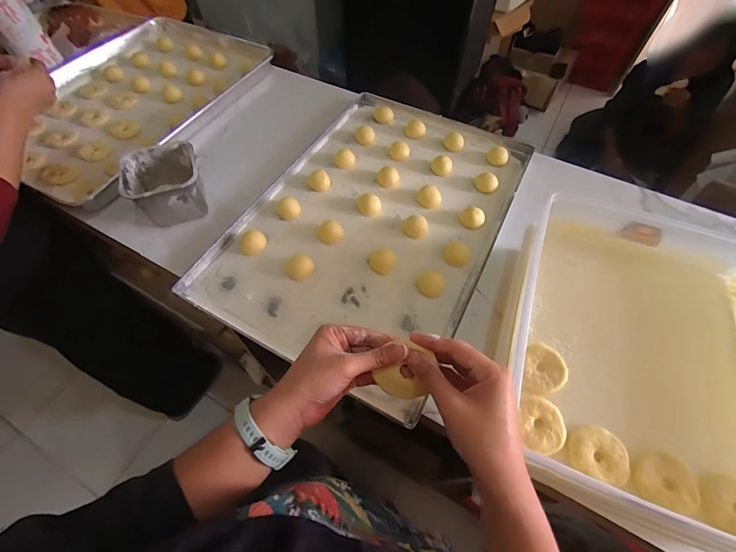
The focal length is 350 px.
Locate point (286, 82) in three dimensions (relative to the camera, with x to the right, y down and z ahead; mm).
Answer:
(-192, -456, 814)

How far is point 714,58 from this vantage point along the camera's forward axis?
1.34 meters

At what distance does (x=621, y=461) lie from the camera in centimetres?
35.7

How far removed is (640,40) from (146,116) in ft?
8.13

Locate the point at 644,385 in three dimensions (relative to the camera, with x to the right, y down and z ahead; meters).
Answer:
(0.325, 0.129, 0.407)

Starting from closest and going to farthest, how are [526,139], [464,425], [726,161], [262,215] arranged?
1. [464,425]
2. [262,215]
3. [726,161]
4. [526,139]

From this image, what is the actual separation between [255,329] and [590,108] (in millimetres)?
2376

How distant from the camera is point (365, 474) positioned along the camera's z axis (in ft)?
3.37

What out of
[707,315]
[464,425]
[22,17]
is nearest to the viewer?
[464,425]

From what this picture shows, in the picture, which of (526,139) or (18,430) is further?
(526,139)

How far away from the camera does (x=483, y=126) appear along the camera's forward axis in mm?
1696

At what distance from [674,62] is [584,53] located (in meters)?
0.73

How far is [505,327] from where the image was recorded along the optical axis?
0.45 m

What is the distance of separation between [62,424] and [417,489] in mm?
1234

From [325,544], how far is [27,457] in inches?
61.21

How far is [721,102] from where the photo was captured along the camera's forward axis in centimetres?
152.3

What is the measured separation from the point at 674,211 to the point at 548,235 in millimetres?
341

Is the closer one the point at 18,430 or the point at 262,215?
the point at 262,215

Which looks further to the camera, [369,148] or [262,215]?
[369,148]

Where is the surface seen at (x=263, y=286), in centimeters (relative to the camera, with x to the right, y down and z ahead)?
(-16.6, 1.7, 54.6)

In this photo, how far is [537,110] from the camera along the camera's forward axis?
6.766ft

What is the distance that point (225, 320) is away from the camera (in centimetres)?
51.0

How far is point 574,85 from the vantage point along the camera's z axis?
215.6cm
